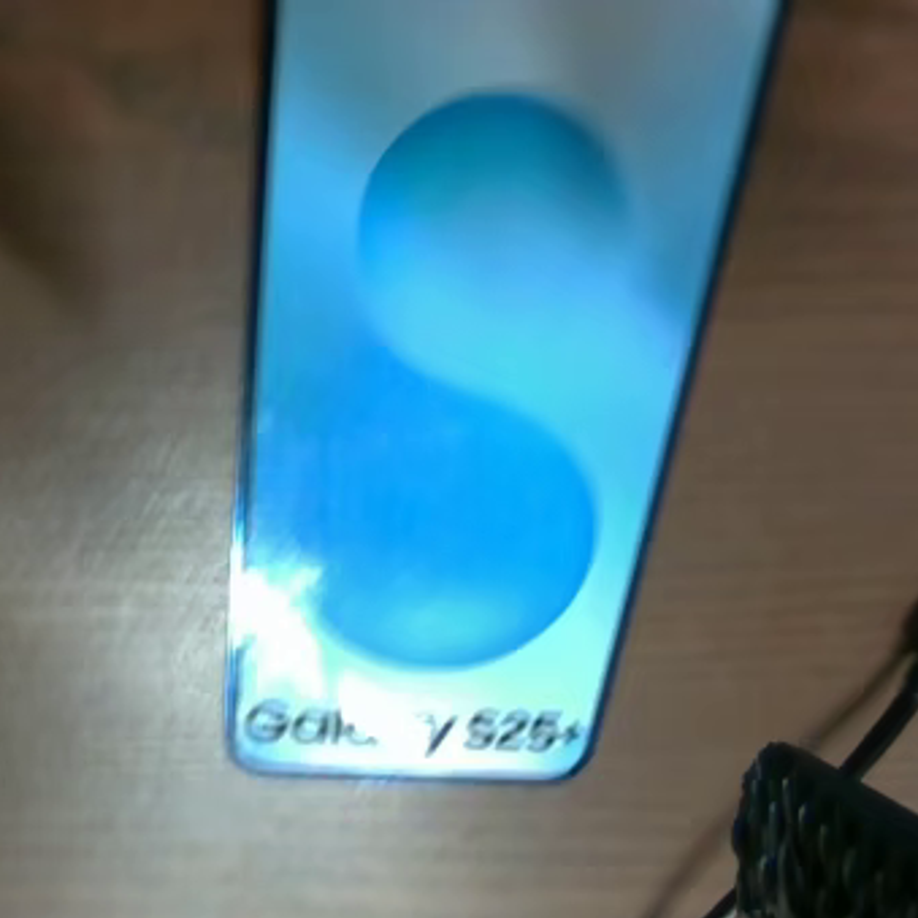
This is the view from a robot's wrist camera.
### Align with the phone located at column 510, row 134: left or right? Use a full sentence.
From the hand's current position, the phone is to the right.

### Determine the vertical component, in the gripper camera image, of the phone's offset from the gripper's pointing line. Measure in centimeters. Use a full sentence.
Measured in the wrist cam image, the phone's vertical distance from the end effector's aim line is 6.2 centimetres up.

